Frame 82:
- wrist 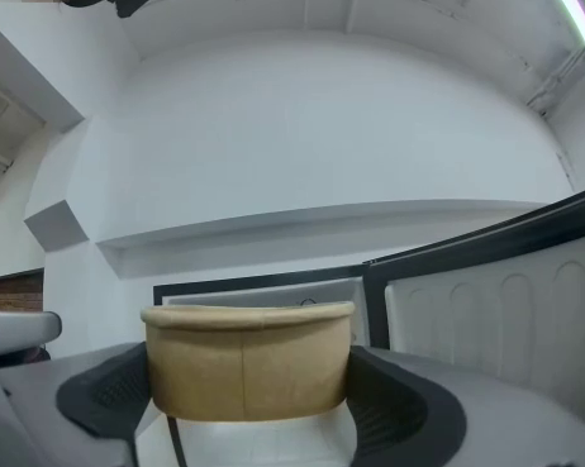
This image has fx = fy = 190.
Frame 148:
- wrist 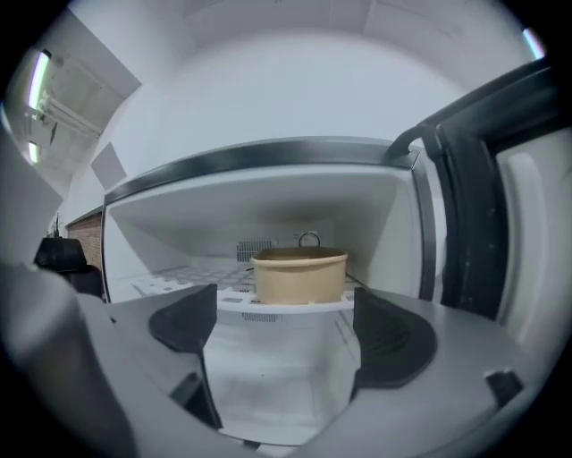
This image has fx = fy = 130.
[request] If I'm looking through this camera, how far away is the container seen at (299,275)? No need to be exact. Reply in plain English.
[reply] The container seen at (299,275) lies at roughly 12cm from the camera.
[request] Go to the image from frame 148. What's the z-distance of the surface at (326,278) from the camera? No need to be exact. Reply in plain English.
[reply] The camera is separated from the surface at (326,278) by 12cm.
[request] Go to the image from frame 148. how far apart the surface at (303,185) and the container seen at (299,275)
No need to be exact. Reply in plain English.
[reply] As the crow flies, the surface at (303,185) to the container seen at (299,275) is 8cm.
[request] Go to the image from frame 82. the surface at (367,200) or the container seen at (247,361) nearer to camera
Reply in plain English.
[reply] From the camera's viewpoint, the closer of the surface at (367,200) and the container seen at (247,361) is the container seen at (247,361).
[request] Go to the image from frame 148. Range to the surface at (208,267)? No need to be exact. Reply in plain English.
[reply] Seen from the camera, the surface at (208,267) lies at a depth of 29cm.
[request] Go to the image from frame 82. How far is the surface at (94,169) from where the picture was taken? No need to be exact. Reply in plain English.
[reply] The surface at (94,169) lies at roughly 58cm from the camera.
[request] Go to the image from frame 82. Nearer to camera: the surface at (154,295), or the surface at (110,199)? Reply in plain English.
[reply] Between the surface at (154,295) and the surface at (110,199), the one that comes first in depth is the surface at (154,295).
